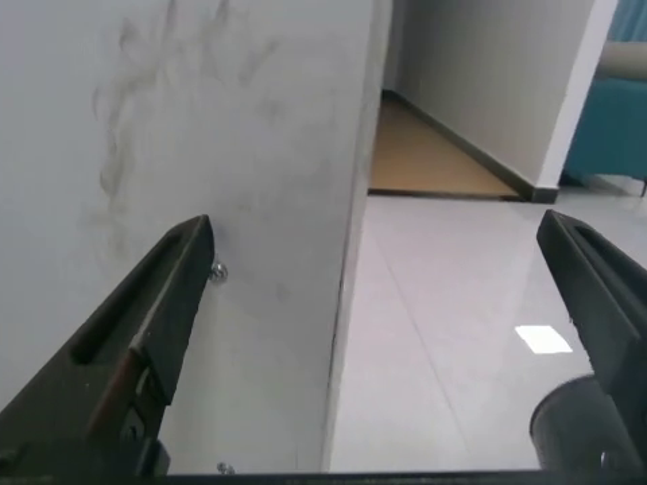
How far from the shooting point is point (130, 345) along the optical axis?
0.263 feet

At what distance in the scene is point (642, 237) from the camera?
1.523 meters

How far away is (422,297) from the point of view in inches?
45.43

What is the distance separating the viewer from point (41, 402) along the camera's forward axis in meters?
0.069

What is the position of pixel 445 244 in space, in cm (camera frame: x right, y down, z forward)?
(39.9, 0.7, 141.8)

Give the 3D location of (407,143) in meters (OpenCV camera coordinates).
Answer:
(0.443, -0.519, 2.291)

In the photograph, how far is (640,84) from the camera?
5.754 feet

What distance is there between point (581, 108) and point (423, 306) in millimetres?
1137

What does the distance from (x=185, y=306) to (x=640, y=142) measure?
2322mm

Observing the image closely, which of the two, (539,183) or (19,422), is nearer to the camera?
(19,422)

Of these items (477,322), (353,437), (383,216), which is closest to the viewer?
(353,437)

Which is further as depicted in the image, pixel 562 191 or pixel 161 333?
pixel 562 191

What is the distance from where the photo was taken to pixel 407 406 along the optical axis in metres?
0.831

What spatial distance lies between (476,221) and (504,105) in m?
0.712

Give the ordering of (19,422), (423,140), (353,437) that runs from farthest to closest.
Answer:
(423,140) → (353,437) → (19,422)

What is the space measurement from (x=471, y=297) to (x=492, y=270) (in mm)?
178

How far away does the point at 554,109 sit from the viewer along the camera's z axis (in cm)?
167.7

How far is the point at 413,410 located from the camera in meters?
0.825

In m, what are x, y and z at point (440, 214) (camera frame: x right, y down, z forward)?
(0.434, -0.102, 1.617)

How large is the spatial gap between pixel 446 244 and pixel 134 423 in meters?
1.410

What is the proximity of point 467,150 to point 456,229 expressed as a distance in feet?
2.909

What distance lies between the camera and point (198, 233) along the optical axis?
12.0 cm

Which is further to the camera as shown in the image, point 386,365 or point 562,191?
point 562,191
